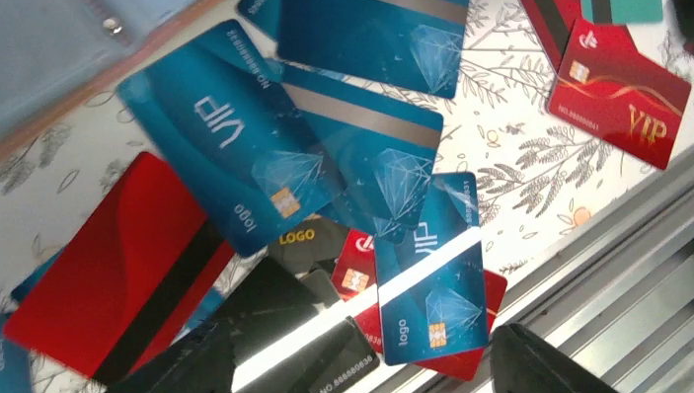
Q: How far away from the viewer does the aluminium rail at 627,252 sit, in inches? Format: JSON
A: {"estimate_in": 9.0}
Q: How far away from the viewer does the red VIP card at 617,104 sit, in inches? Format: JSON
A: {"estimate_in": 8.8}
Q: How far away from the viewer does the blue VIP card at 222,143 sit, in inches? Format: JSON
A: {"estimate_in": 6.9}
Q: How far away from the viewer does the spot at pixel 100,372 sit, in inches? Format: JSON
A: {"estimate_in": 6.6}
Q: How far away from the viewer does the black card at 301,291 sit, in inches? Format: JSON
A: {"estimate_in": 7.3}
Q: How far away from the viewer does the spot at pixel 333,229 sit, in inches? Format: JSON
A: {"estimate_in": 7.5}
